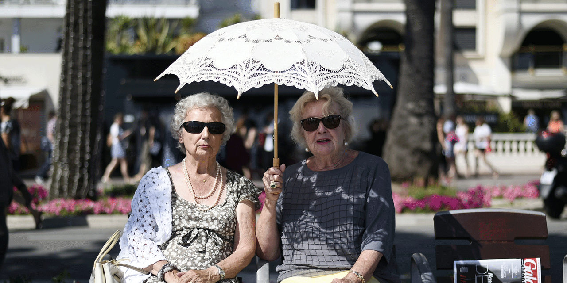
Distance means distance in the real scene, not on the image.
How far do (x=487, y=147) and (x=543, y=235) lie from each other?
1364 centimetres

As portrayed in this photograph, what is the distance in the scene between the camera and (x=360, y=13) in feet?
81.0

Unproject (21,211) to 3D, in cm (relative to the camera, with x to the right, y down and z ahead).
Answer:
(-435, 116, 824)

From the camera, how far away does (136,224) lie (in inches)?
115

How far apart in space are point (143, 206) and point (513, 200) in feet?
27.9

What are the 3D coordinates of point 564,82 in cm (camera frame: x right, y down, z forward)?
(1487, -311, 2630)

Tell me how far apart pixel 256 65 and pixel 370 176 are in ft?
3.09

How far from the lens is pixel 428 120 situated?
966cm

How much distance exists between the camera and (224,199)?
3.08 metres

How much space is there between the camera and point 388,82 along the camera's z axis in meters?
2.90

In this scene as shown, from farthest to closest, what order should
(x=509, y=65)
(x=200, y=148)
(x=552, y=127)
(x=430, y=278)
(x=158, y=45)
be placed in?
(x=509, y=65) > (x=158, y=45) > (x=552, y=127) > (x=200, y=148) > (x=430, y=278)

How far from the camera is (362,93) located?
48.6 feet

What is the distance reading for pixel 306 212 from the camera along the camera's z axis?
2994 millimetres

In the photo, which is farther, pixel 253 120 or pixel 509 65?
pixel 509 65

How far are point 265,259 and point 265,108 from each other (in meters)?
12.5

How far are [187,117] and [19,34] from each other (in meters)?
23.2

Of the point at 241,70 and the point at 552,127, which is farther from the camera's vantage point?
the point at 552,127

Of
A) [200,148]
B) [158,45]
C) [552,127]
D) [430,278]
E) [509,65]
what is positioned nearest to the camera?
[430,278]

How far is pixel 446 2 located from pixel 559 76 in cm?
1477

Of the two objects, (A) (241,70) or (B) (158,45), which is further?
(B) (158,45)

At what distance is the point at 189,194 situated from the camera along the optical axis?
3.05m

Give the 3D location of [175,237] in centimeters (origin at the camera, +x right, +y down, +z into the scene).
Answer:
(-64, 57, 293)

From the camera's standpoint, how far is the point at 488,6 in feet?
86.3
